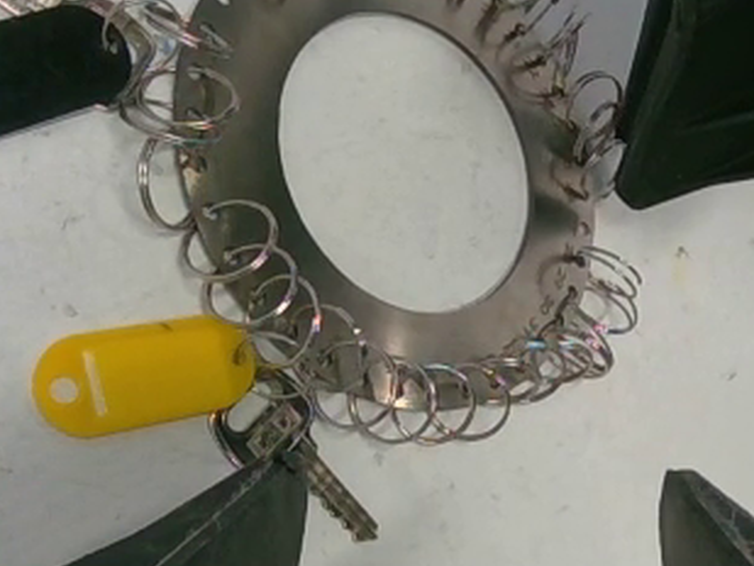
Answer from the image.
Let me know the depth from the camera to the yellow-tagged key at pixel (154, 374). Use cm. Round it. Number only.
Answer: 21
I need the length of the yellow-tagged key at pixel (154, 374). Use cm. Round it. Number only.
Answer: 5
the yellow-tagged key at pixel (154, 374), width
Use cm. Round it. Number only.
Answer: 2
